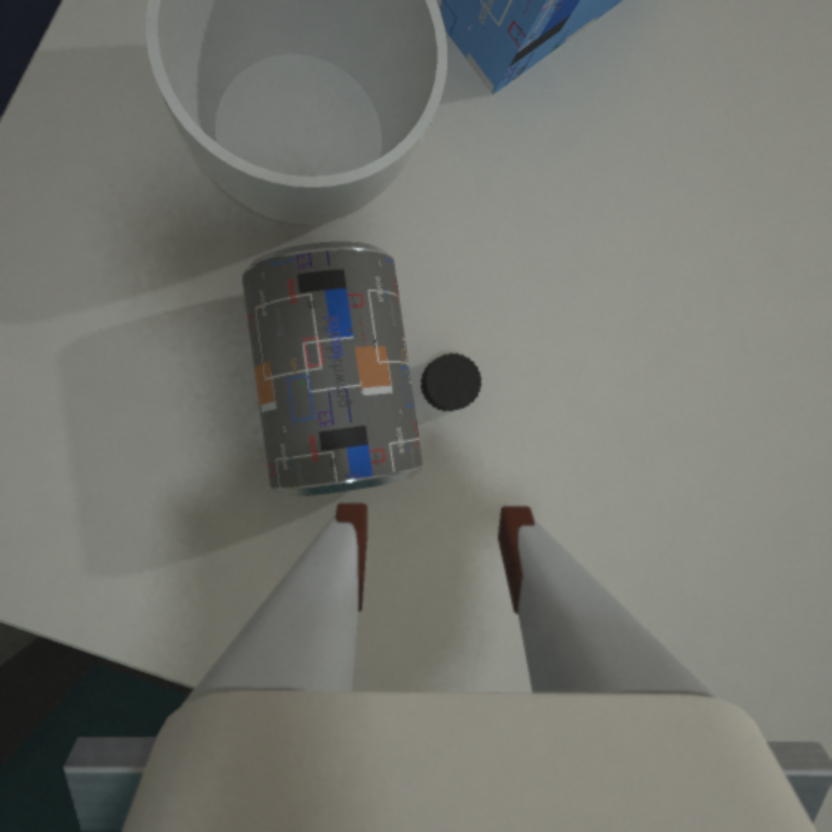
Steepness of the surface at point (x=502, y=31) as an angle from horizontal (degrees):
90
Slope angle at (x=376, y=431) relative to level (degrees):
20
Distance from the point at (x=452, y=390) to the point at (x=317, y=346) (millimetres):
94
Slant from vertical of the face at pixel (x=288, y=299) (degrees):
62
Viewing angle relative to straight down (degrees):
11
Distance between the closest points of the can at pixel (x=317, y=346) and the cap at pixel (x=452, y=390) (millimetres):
16
